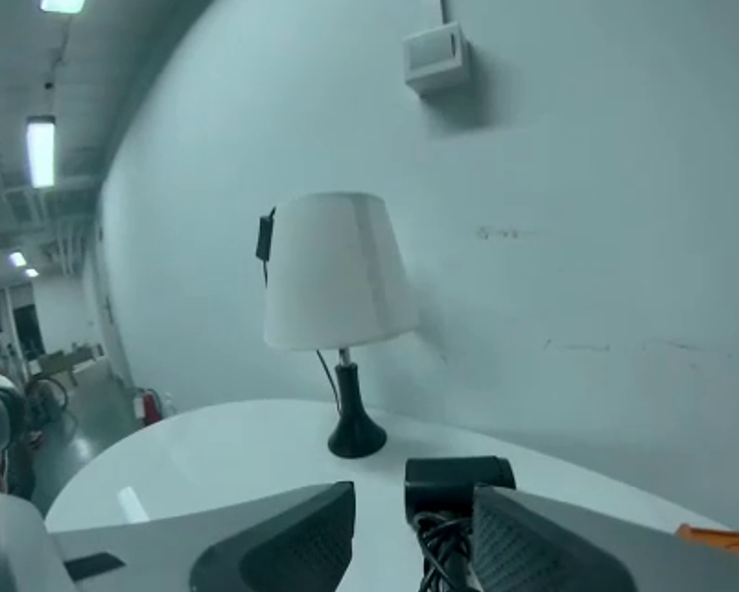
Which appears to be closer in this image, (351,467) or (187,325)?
(351,467)

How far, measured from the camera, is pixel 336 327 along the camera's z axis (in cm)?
29.5

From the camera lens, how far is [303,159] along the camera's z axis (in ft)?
1.833

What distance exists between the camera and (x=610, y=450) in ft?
0.901

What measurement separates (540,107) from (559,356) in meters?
0.342

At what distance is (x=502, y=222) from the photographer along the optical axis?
352mm

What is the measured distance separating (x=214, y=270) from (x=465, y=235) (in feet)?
2.537

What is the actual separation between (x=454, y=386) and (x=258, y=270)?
1.778 feet

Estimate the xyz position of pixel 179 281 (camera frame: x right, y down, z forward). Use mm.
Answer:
(-772, -79, 1063)

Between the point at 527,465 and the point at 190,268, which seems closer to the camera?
the point at 527,465

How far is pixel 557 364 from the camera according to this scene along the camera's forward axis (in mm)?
324

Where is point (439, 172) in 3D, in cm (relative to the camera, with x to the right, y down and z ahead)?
(9.9, -18.7, 39.7)

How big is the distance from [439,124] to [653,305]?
0.389 meters

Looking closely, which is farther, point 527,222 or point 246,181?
point 246,181

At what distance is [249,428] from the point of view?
0.514 meters

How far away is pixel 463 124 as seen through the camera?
365mm

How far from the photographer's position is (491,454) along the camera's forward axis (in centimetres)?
34.5
